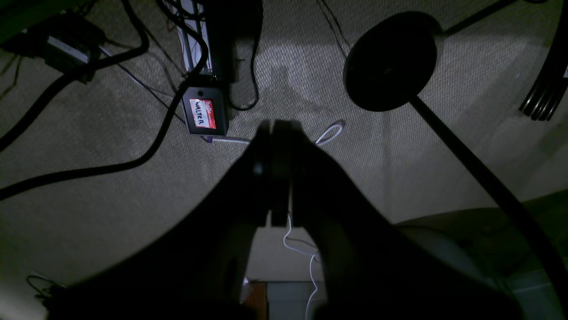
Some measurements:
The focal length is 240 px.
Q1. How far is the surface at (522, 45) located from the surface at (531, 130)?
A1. 8.6 inches

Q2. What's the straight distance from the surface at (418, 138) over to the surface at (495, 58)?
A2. About 7.5 inches apart.

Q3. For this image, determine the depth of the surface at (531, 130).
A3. Close to 21.2 inches.

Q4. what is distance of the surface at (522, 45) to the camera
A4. The depth is 16.7 inches.

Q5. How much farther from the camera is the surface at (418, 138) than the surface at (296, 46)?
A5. It's 4.9 inches farther away.

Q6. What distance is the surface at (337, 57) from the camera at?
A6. It's 16.7 inches away.

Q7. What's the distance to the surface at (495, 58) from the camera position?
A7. I'd say 17.2 inches.

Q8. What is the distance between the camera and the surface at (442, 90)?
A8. About 18.5 inches.

